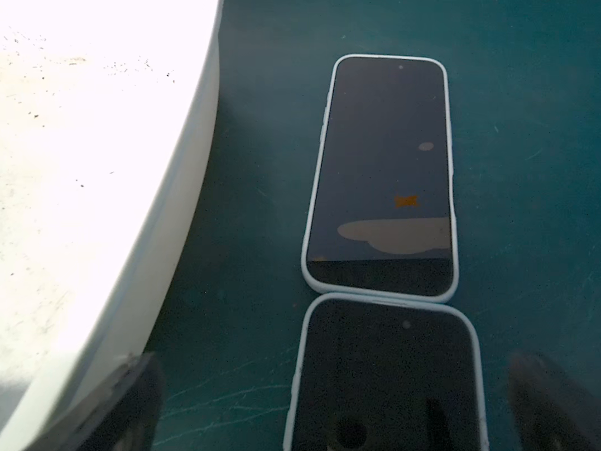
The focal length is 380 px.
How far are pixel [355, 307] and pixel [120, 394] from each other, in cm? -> Roughly 11 centimetres.
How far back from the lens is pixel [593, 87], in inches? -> About 9 inches.
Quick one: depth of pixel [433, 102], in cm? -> Its depth is about 24 centimetres.
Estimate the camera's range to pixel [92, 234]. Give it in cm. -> Looks like 21 centimetres.
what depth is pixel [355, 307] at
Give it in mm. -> 181 millimetres from the camera.
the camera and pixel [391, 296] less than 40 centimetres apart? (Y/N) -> Y
